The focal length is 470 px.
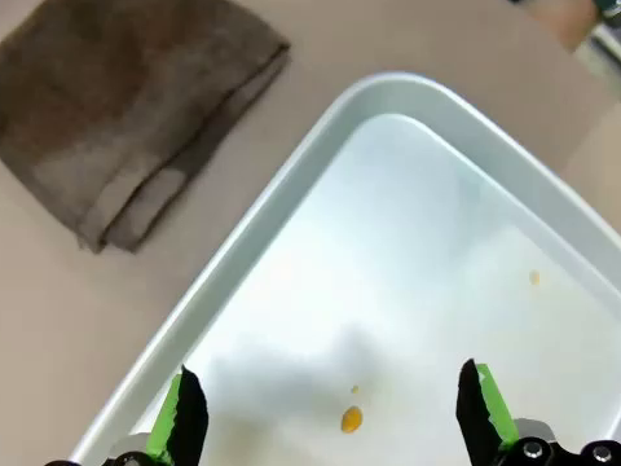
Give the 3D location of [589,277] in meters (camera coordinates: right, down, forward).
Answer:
(0.185, 0.029, 0.277)

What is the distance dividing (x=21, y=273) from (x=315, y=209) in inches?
6.74

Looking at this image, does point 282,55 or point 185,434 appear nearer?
point 185,434

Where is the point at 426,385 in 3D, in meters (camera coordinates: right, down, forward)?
(0.065, 0.085, 0.250)

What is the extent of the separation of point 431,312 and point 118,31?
0.25 metres

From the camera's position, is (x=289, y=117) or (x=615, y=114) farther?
(x=615, y=114)

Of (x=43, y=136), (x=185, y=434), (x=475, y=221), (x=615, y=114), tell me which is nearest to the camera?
(x=185, y=434)

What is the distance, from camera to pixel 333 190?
0.860ft

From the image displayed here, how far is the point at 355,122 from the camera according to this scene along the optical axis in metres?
0.26

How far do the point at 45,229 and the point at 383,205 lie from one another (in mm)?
193

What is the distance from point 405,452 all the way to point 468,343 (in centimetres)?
7.2

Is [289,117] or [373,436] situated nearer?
[373,436]

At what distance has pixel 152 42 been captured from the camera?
254 millimetres

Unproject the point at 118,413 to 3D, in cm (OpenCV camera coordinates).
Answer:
(-9.2, 8.6, 20.4)

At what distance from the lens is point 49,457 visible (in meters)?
0.22

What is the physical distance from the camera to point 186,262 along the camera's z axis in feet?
0.81

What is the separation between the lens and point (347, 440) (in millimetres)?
239

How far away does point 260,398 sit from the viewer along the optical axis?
0.777 feet

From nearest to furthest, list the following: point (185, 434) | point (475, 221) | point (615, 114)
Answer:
point (185, 434) < point (475, 221) < point (615, 114)

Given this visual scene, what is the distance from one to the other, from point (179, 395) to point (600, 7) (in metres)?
0.46

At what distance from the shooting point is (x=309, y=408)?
0.24 m

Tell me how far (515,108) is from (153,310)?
261 millimetres

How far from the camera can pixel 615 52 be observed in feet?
4.25
